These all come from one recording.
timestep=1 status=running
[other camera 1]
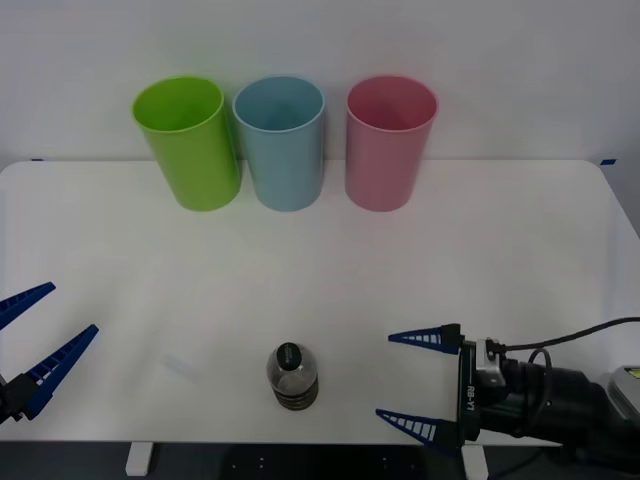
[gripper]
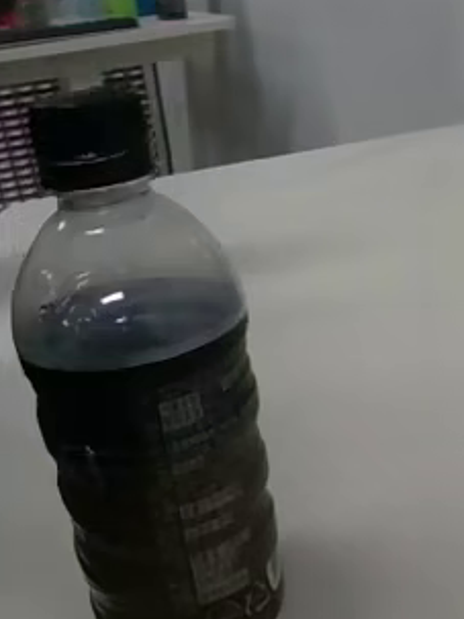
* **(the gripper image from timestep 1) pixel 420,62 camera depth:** 1.21 m.
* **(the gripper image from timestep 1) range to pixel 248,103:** 2.22 m.
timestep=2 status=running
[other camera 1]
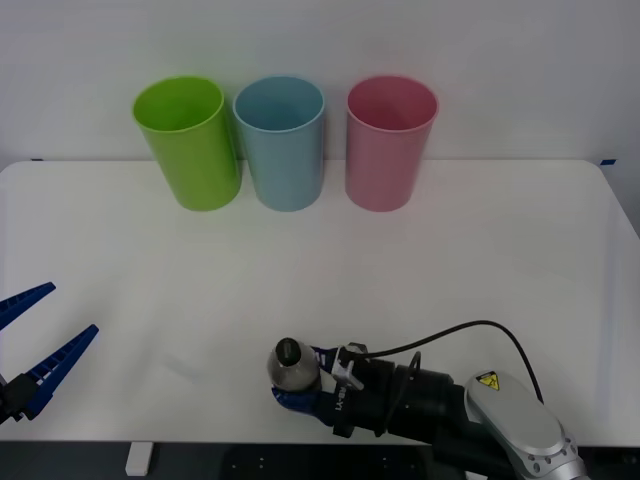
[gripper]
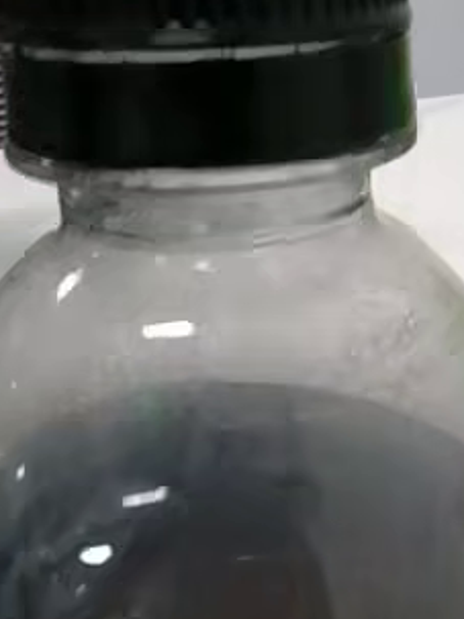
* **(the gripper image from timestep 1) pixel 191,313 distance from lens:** 0.22 m.
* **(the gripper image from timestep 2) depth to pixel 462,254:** 0.47 m.
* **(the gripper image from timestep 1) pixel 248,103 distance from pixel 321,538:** 2.00 m.
